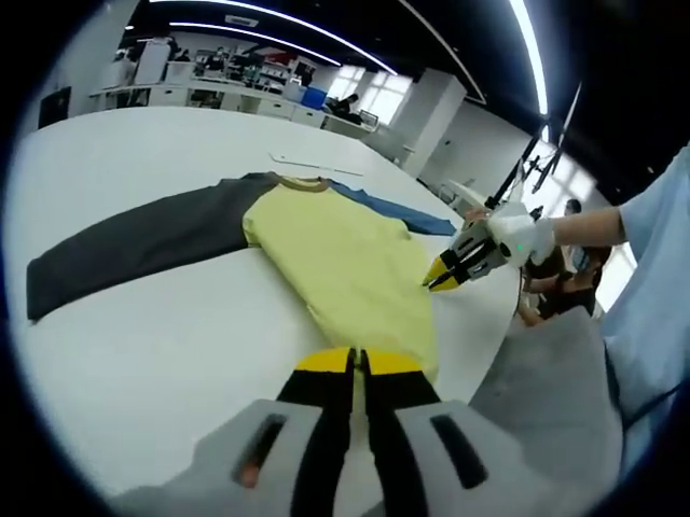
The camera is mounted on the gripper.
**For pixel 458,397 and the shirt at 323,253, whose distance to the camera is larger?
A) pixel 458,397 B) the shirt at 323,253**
B) the shirt at 323,253

